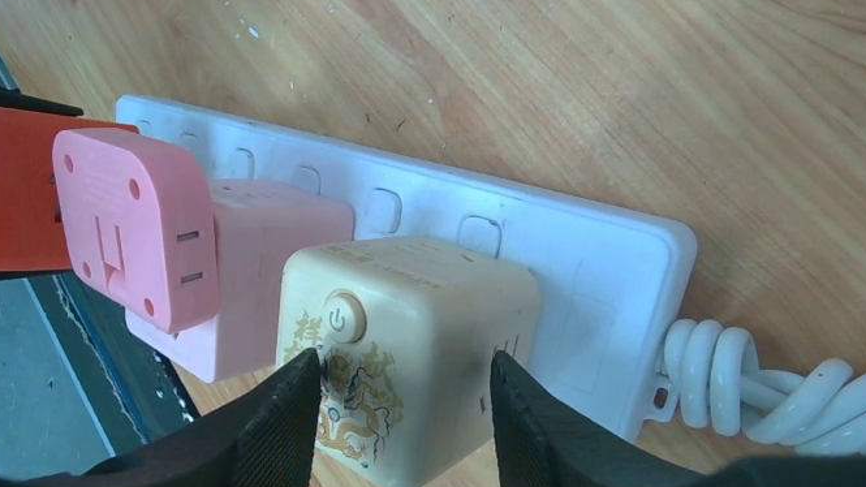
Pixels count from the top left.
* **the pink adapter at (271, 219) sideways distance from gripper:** left by 4.6 centimetres
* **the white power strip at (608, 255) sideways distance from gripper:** right by 5.7 centimetres
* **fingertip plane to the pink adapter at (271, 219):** 5.3 centimetres
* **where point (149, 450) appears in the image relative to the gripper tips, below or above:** below
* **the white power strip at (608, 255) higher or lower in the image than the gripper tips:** higher
